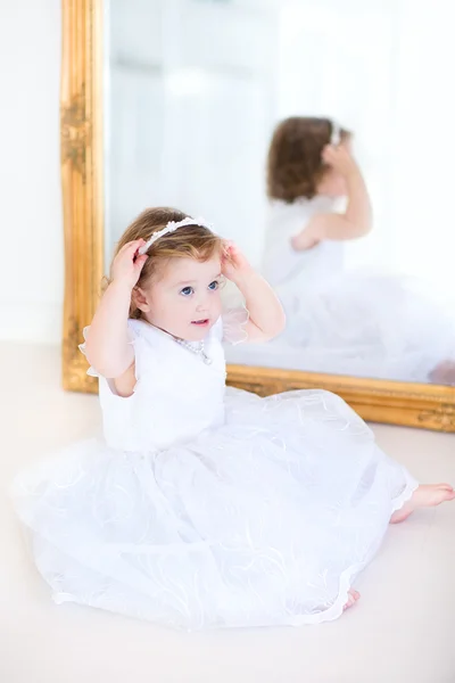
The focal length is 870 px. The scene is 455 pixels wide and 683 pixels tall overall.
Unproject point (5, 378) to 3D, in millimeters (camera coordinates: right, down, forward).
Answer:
(-618, 103, 2416)

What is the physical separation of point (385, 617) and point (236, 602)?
0.72 ft

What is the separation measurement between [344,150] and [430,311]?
0.41 m

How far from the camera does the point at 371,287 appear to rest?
1.98 meters

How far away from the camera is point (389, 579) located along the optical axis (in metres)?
1.36

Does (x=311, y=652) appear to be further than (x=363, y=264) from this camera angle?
No

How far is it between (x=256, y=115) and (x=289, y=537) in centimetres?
109

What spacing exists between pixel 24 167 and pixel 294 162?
97cm

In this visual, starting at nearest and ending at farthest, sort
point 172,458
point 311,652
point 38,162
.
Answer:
1. point 311,652
2. point 172,458
3. point 38,162

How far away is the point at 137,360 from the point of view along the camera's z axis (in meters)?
1.47

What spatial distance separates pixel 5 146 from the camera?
2604mm

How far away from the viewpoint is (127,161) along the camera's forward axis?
7.04ft

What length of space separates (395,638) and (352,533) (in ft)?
0.66

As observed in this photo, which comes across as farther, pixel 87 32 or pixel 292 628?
pixel 87 32

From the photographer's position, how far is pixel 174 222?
1438 mm

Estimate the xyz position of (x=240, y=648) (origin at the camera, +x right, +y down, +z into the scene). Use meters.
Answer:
(0.02, 0.41, 1.17)

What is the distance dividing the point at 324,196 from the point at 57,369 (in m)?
0.98

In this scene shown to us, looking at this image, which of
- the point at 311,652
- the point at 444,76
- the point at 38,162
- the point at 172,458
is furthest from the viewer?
the point at 38,162

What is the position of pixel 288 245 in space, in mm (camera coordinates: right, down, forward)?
(143, -226, 2047)

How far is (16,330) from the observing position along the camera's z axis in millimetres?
2773

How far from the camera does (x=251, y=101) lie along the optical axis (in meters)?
2.01

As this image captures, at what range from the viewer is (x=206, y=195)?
82.5 inches
